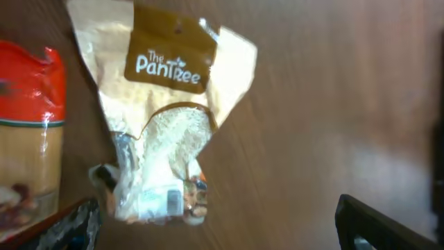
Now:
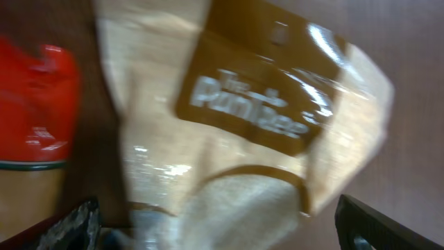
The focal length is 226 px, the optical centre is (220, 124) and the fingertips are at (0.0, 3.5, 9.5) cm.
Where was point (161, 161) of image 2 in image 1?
[125, 108]
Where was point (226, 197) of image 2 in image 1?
[165, 122]
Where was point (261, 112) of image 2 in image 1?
[174, 71]
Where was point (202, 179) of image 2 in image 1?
[150, 115]
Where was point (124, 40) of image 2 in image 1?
[90, 40]
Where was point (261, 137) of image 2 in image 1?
[178, 86]
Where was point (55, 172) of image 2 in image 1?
[60, 129]
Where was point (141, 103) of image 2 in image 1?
[105, 75]
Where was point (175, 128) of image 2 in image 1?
[129, 87]
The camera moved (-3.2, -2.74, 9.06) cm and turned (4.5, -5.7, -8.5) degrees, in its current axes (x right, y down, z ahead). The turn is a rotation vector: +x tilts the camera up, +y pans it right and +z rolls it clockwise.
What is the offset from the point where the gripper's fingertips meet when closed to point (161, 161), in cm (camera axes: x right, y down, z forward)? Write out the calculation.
Match in image 1: (125, 108)
Lens distortion: small
Corrected for the turn = (125, 108) rotated by (-4.5, 5.7, 8.5) degrees = (153, 114)
Shift in y = 114 − 161 = -47 px
Pixels from centre = 114 − 124 = -10 px
Depth = (focal length × move down − pixels from centre × move ahead) ÷ shift = (226 × (-2.74) − (-10) × 9.06) ÷ (-47) = (-619.24 − (-90.6)) ÷ (-47) = -528.64 ÷ (-47) = 11.2 cm
Right of the camera = (x − centre x) × depth ÷ focal length = (161 − 220) × 11.2 ÷ 226 = -2.9 cm
Down from the camera = (y − centre y) × depth ÷ focal length = (161 − 124) × 11.2 ÷ 226 = 1.8 cm
From the fingertips = (right, down, depth) − fingertips = (-2.9, 1.8, 11.2) − (0.0, 3.5, 9.5) = (-2.9, -1.7, 1.7) cm
Between the fingers? no
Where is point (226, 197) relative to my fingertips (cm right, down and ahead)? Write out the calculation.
Match in image 1: (165, 122)
Lens distortion: small
Corrected for the turn = (165, 122) rotated by (-4.5, 5.7, 8.5) degrees = (188, 133)
Shift in y = 133 − 197 = -64 px
Pixels from centre = 133 − 124 = 9 px
Depth = (focal length × move down − pixels from centre × move ahead) ÷ shift = (226 × (-2.74) − 9 × 9.06) ÷ (-64) = (-619.24 − 81.54) ÷ (-64) = -700.78 ÷ (-64) = 10.9 cm
Right of the camera = (x − centre x) × depth ÷ focal length = (226 − 220) × 10.9 ÷ 226 = 0.3 cm
Down from the camera = (y − centre y) × depth ÷ focal length = (197 − 124) × 10.9 ÷ 226 = 3.5 cm
From the fingertips = (right, down, depth) − fingertips = (0.3, 3.5, 10.9) − (0.0, 3.5, 9.5) = (0.3, 0.0, 1.4) cm
Between the fingers? maybe
